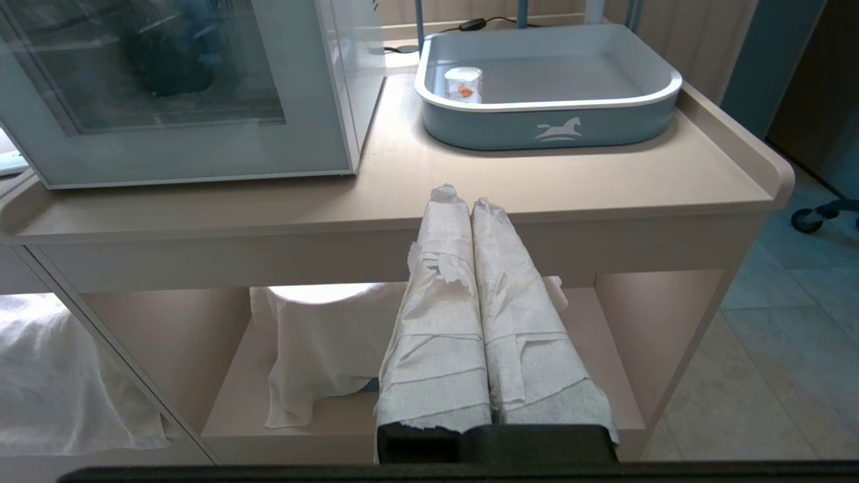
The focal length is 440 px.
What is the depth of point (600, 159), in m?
0.519
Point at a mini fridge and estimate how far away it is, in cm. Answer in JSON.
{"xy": [165, 91], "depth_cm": 44.8}
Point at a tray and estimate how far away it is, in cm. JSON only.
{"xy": [580, 86], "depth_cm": 69.1}
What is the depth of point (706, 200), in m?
0.446
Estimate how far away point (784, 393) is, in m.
1.220
